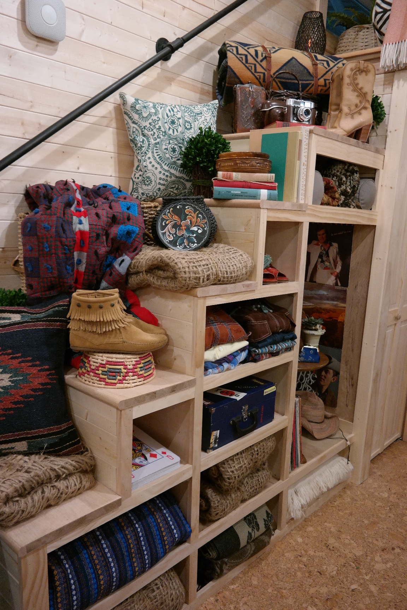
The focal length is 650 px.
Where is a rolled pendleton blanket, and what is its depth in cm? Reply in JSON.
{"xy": [282, 58], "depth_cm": 259.3}
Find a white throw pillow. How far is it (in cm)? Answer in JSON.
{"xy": [162, 144], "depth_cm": 237.3}
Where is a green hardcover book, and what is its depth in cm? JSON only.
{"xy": [281, 157], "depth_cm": 235.5}
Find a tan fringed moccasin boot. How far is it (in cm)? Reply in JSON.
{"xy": [107, 325], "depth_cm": 190.1}
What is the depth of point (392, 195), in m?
2.77
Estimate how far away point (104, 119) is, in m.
2.34
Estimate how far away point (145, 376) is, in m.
1.98
